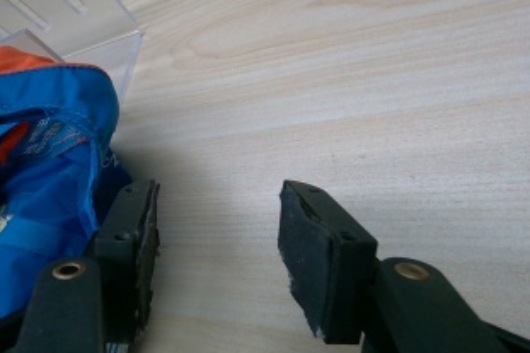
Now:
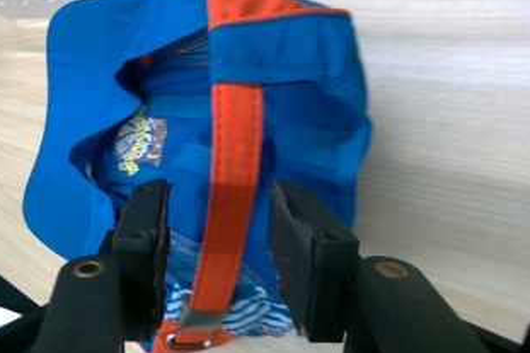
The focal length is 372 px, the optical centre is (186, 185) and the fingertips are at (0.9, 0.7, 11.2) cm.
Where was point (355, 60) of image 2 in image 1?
[92, 97]
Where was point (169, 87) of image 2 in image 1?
[27, 184]
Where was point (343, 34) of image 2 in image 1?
[81, 79]
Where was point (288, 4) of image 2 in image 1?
[39, 63]
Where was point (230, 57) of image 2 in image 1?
out of view
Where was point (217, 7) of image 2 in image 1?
out of view
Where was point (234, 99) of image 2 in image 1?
out of view
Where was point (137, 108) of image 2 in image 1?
out of view
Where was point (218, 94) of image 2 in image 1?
out of view
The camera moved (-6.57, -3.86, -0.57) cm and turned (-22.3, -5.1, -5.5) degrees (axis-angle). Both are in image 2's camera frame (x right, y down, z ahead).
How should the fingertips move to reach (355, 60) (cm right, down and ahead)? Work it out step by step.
Same point in image 1: (92, 97)
Lens distortion: small
Without the rotation = (92, 97) rotated by (22.3, 5.1, 5.5) degrees = (130, -87)
Disparity in x = 130 - 355 = -225 px
Pixels from centre = 130 - 186 = -56 px
Depth = (focal length * move right - pixels from centre * move ahead) / disparity = (372 * (-6.57) - (-56) * (-0.57)) / (-225) = (-2444.04 - 31.92) / (-225) = -2475.96 / (-225) = 11.0 cm
Right of the camera = (x - centre x) * depth / focal length = (355 - 186) * 11.0 / 372 = 5.0 cm
Down from the camera = (y - centre y) * depth / focal length = (60 - 185) * 11.0 / 372 = -3.7 cm
From the fingertips = (right, down, depth) - fingertips = (5.0, -3.7, 11.0) - (0.9, 0.7, 11.2) = (4.1, -4.4, -0.2) cm
Would closing now pinch that exact spot? no
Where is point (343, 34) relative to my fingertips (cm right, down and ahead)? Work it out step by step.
Same point in image 1: (81, 79)
Lens distortion: small
Without the rotation = (81, 79) rotated by (22.3, 5.1, 5.5) degrees = (117, -114)
Disparity in x = 117 - 343 = -226 px
Pixels from centre = 117 - 186 = -69 px
Depth = (focal length * move right - pixels from centre * move ahead) / disparity = (372 * (-6.57) - (-69) * (-0.57)) / (-226) = (-2444.04 - 39.33) / (-226) = -2483.37 / (-226) = 11.0 cm
Right of the camera = (x - centre x) * depth / focal length = (343 - 186) * 11.0 / 372 = 4.6 cm
Down from the camera = (y - centre y) * depth / focal length = (34 - 185) * 11.0 / 372 = -4.5 cm
From the fingertips = (right, down, depth) - fingertips = (4.6, -4.5, 11.0) - (0.9, 0.7, 11.2) = (3.7, -5.2, -0.2) cm
Would closing now pinch that exact spot? no
